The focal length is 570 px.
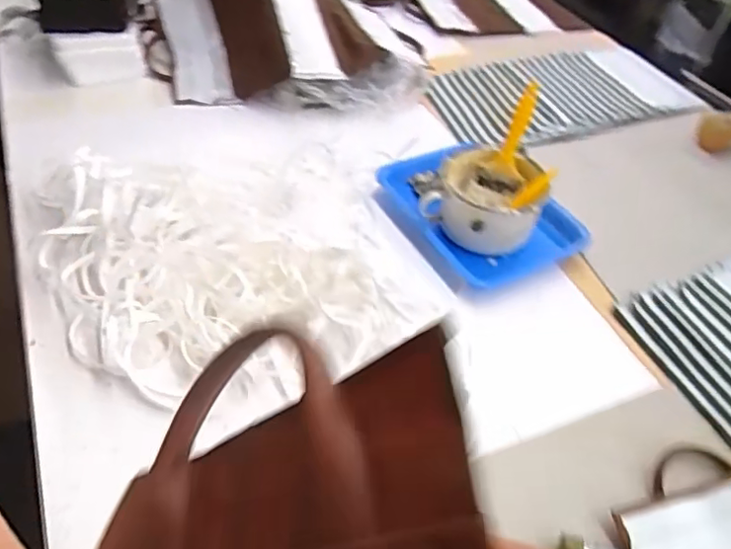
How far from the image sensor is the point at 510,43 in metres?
1.292

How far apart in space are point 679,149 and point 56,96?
109.8 centimetres

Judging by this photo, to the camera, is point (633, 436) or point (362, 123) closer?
point (633, 436)

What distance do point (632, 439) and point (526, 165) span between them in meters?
0.406

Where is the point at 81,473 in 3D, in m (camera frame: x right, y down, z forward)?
(-0.266, 0.188, 0.546)

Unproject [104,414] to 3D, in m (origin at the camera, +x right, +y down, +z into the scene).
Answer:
(-0.267, 0.144, 0.599)

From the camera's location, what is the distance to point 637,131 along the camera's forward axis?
1046mm

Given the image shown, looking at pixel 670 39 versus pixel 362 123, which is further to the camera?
pixel 670 39

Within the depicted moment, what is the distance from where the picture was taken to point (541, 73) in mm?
1209

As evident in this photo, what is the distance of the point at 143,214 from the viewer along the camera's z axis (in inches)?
29.27

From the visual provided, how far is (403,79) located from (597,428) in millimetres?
708

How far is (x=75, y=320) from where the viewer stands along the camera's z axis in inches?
26.74

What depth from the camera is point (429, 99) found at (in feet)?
3.674

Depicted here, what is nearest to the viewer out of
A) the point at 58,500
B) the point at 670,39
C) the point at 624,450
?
the point at 58,500

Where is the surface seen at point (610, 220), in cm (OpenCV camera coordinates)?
(37.6, -8.2, 85.6)

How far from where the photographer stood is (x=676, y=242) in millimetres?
823

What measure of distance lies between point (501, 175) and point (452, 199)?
108 millimetres

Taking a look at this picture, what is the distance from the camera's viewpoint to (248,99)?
1.059 m

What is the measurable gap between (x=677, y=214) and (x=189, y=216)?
726 mm

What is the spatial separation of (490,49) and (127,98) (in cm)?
76.5

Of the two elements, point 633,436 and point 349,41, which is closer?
point 633,436

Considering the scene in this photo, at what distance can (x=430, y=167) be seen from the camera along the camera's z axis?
0.913 m

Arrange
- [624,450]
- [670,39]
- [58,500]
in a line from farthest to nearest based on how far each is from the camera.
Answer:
[670,39]
[624,450]
[58,500]
